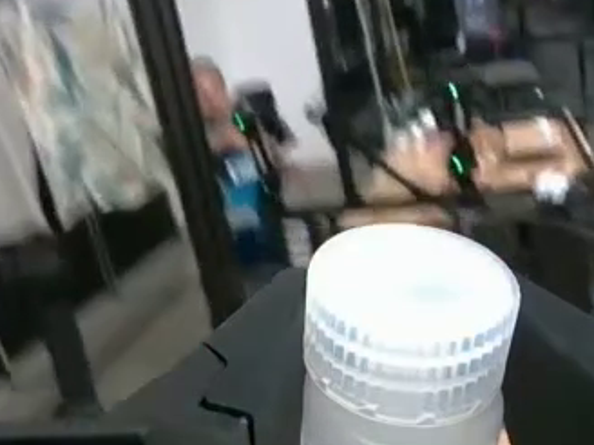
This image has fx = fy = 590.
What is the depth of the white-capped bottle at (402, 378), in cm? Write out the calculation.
Actual size ≈ 2.9 cm
Edge pixels: (306, 375), (502, 383)
Size in the image = √((502 − 306)² + (383 − 375)²) = 196 px
Depth = focal length × actual size ÷ size in the image = 590 × 2.9 ÷ 196 = 8.7 cm
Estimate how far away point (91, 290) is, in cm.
325.7
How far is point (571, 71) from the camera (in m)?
3.841
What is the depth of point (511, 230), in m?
0.492
